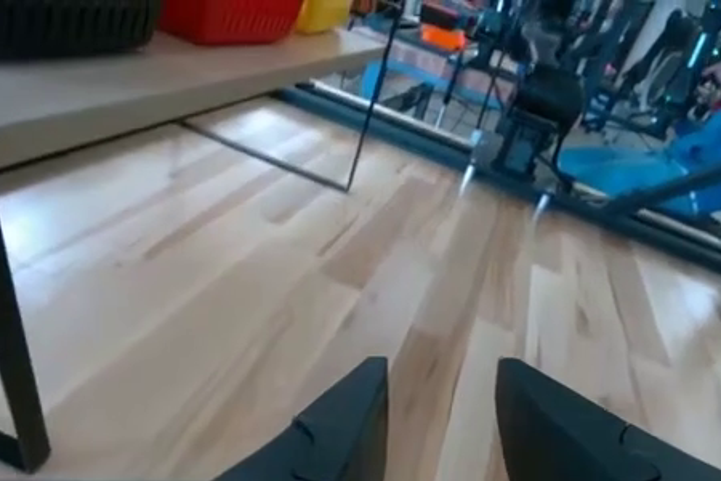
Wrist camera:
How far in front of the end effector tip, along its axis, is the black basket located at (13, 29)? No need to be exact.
about 9cm
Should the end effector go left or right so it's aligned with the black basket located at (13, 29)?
left
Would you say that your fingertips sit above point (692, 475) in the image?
yes
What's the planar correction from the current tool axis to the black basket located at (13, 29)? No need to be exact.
left: 14cm, then up: 8cm
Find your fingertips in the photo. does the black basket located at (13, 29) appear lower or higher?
higher
